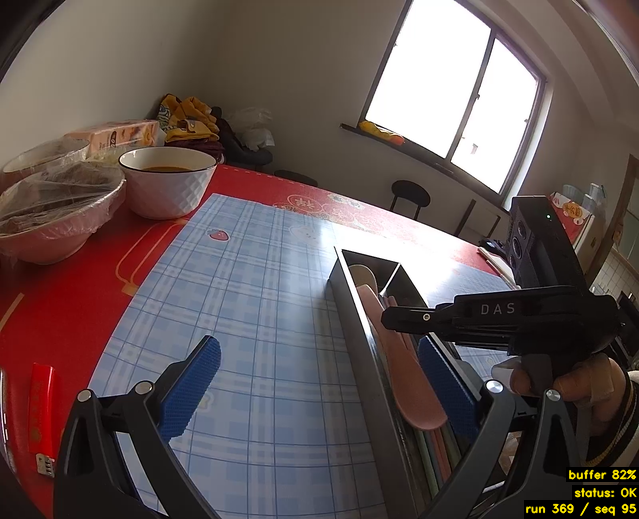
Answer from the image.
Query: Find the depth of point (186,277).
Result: 21.5 cm.
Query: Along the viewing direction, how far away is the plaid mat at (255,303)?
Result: 22.1 cm.
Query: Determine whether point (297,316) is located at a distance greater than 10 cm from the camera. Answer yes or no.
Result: Yes.
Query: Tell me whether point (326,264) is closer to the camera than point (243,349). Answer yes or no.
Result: No.
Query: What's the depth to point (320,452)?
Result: 12.6 cm.
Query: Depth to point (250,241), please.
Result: 30.4 cm.
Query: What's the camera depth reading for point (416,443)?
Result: 14.2 cm.
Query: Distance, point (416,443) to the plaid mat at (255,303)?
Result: 18.6 cm.
